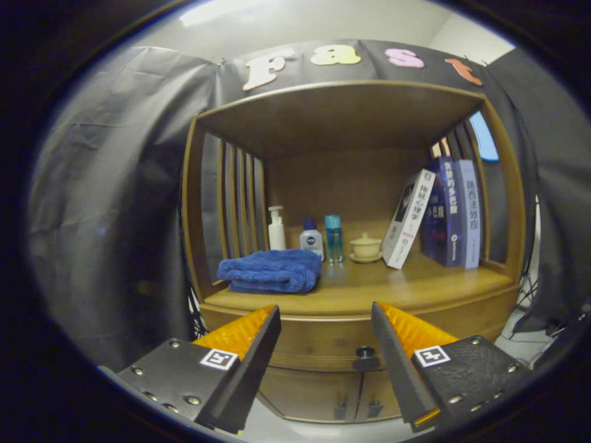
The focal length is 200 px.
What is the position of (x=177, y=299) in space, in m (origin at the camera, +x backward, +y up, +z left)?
(-0.618, -0.327, 0.465)

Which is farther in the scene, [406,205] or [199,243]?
[406,205]

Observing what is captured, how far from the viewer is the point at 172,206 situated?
661 millimetres

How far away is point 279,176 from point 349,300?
480mm

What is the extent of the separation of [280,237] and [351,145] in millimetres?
356

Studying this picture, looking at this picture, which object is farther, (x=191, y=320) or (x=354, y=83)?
(x=191, y=320)

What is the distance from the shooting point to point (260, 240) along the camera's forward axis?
1.830ft

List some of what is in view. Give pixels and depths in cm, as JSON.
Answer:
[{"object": "countertop", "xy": [397, 287], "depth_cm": 28.1}, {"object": "white pump bottle", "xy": [276, 229], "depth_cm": 53.7}, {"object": "folded blue towel", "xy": [270, 271], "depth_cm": 31.8}, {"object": "shelf roof", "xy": [336, 114], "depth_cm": 34.2}, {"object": "saucer", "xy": [366, 260], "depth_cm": 45.0}]

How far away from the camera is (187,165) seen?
30.3 cm

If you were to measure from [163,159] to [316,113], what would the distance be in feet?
1.961

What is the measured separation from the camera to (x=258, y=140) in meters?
0.460

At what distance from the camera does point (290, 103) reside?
0.983 ft

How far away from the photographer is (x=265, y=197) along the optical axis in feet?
2.030

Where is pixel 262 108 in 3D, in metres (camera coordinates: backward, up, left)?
(-0.311, 0.235, 0.069)

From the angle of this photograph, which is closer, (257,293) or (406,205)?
(257,293)

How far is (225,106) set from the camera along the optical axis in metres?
0.292

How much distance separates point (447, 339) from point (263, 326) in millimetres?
110

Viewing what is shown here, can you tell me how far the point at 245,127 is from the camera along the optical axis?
0.379 meters
